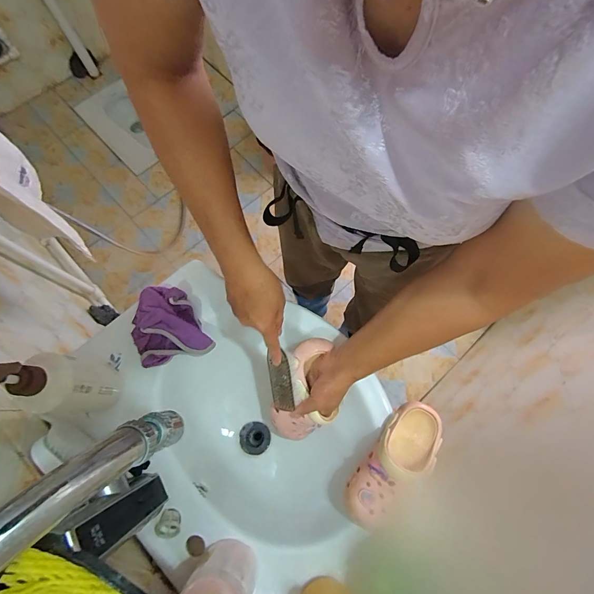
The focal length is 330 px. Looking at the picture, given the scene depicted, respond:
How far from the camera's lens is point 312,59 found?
0.19m

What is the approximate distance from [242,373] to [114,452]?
46.7 cm

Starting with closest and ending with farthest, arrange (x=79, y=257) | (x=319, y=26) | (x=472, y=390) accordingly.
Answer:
(x=319, y=26)
(x=472, y=390)
(x=79, y=257)

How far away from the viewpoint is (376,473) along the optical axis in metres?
0.43

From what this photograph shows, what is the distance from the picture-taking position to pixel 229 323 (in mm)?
591

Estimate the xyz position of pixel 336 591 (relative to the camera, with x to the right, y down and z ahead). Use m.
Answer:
(0.053, 0.395, 0.413)

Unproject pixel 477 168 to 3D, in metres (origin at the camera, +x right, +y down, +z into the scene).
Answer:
(0.101, -0.070, 0.185)

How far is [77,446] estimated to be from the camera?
0.45 meters

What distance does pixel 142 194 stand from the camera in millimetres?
1637

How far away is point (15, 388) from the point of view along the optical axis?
37.7cm

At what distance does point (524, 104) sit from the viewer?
15.2 cm

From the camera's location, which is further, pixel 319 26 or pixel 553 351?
pixel 553 351

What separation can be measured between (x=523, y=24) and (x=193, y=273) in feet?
1.76

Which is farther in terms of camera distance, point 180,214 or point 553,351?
point 180,214

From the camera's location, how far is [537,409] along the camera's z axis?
538mm

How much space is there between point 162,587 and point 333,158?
56.7 cm

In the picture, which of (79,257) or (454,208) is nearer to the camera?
(454,208)

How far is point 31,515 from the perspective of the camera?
134 millimetres

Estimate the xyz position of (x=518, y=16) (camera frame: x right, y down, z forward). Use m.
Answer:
(0.094, -0.118, 0.144)

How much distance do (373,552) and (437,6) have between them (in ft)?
1.83

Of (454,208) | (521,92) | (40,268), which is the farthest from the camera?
(40,268)

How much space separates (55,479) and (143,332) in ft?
1.35

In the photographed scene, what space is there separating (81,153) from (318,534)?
192.2 centimetres
